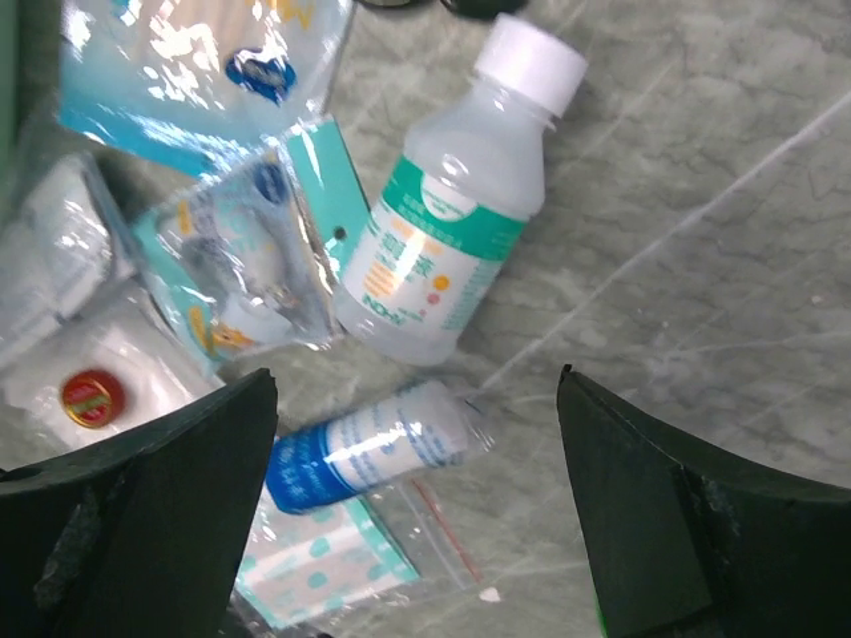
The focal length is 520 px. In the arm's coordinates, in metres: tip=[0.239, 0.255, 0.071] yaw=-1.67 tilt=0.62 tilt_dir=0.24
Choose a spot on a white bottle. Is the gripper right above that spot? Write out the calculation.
White bottle: pixel (466, 189)
Where the gripper would land: (432, 358)
Gap right in the picture ≈ 0.011 m
Gap up in the picture ≈ 0.052 m
Picture right, in the arm's axes = (cos(yaw), sin(yaw)) = (cos(-1.67), sin(-1.67)) = (-0.099, -0.995)
Picture up, in the arm's axes = (-sin(yaw), cos(yaw)) = (0.995, -0.099)
Move = gap right · picture right + gap up · picture up = 0.011 · (-0.099, -0.995) + 0.052 · (0.995, -0.099) = (0.051, -0.016) m
Goal = tip + move = (0.239, 0.255) + (0.051, -0.016) = (0.290, 0.239) m
Length of the move = √(0.051² + (-0.016)²) = 0.053 m
Lined up (within 0.02 m)? 0.053 ≥ 0.02, so no
